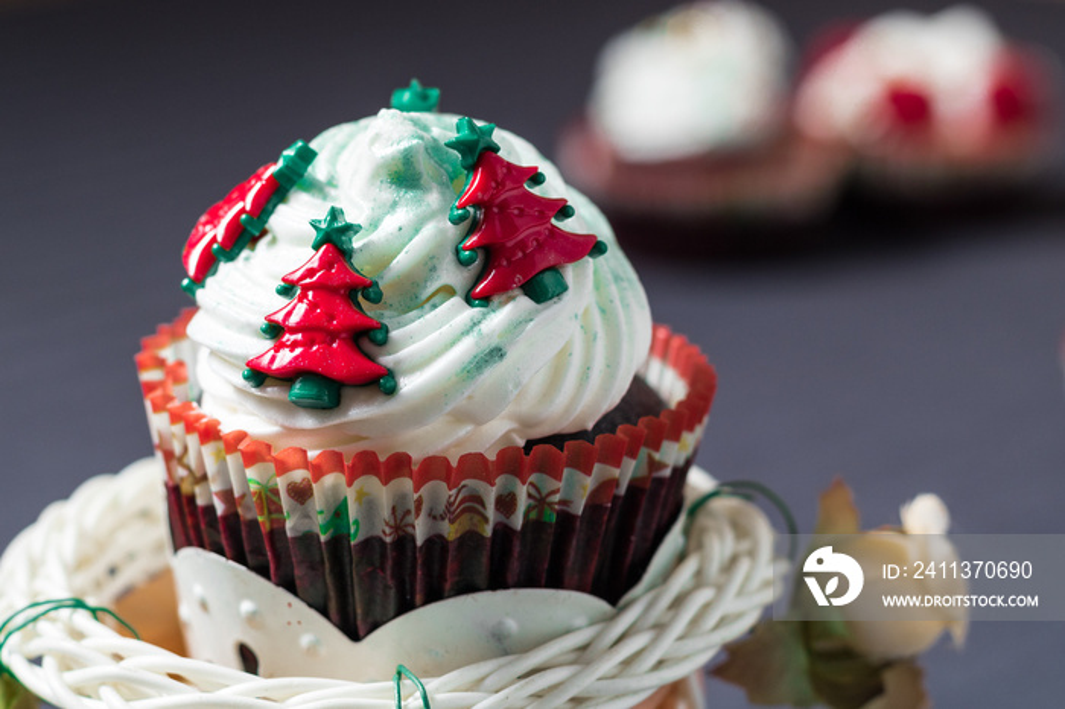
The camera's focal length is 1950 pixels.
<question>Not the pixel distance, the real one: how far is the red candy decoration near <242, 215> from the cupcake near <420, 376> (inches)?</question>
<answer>1.3 inches</answer>
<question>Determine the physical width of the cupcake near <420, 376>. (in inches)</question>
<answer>2.5 inches</answer>
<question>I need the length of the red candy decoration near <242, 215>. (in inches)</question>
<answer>0.9 inches</answer>
